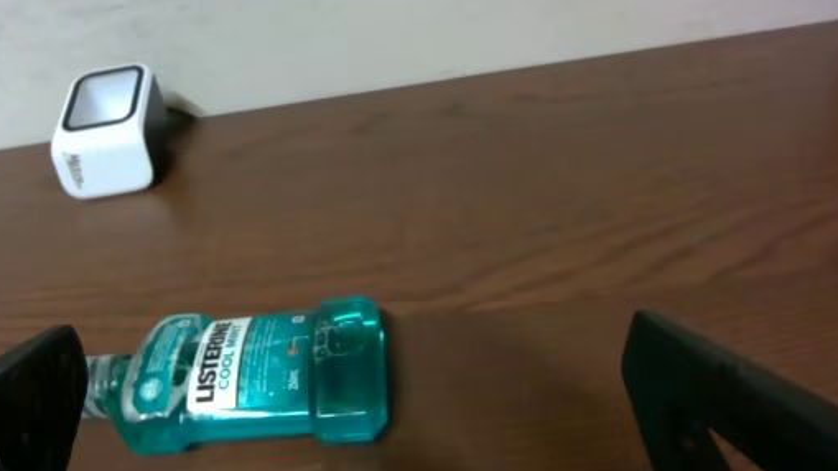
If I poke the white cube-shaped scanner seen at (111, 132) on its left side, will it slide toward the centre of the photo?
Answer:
Yes.
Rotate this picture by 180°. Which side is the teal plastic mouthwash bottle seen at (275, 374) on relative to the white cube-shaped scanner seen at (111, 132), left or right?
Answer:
Left.
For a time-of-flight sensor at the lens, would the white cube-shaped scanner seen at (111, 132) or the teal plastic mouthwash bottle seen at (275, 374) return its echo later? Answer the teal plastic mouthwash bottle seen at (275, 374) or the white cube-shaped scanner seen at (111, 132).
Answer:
The white cube-shaped scanner.
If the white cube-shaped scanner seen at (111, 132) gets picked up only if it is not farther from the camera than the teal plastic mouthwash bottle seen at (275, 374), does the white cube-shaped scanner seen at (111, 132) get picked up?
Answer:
No.
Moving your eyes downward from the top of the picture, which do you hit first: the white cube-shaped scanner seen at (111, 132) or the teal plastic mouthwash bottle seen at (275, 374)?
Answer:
The white cube-shaped scanner.
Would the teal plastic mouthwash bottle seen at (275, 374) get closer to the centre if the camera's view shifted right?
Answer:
No.
